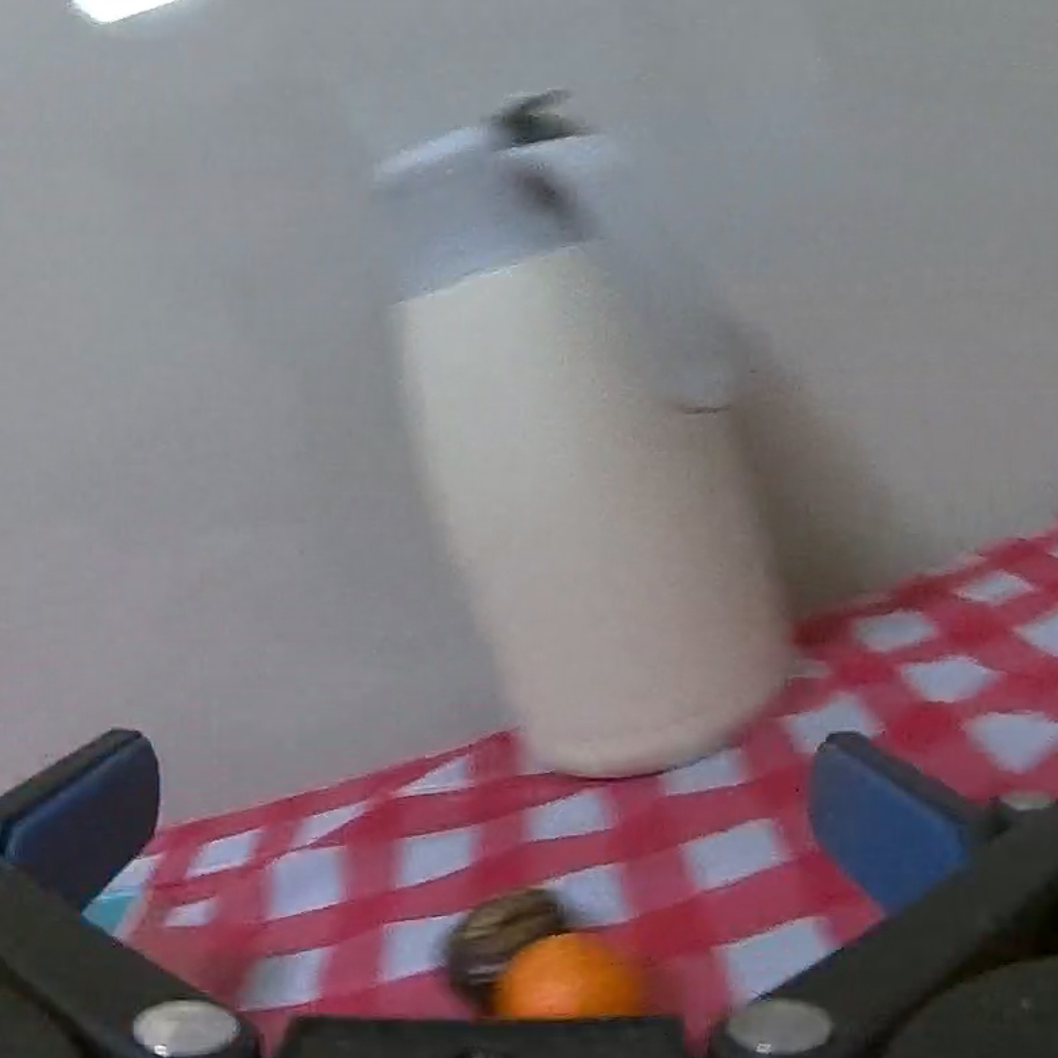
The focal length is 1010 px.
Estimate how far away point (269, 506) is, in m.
0.52
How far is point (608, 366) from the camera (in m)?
0.37
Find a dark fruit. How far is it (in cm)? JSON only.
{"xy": [503, 930], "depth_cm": 28.4}
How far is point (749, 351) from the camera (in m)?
0.51
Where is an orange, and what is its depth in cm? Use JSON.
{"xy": [569, 978], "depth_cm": 24.1}
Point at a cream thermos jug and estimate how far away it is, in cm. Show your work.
Position in the image: (604, 515)
Edge pixels: (508, 105), (656, 771)
Size in pixels = sqrt((656 - 508)**2 + (771 - 105)**2) = 682 px
Real size ~ 26.5 cm
Distance = focal length * real size / size in pixels = 1010 * 26.5 / 682 = 39.2 cm
